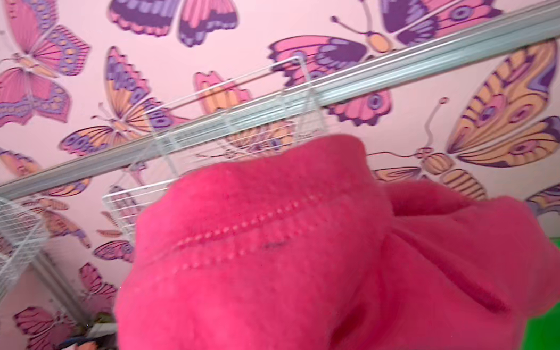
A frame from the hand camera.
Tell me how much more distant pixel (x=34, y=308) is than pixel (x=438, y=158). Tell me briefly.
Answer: Around 11.3 inches, I think.
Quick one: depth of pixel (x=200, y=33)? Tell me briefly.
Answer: Somewhere near 19.2 inches.
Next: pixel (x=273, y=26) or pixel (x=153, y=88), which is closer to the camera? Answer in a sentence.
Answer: Pretty sure it's pixel (x=273, y=26).
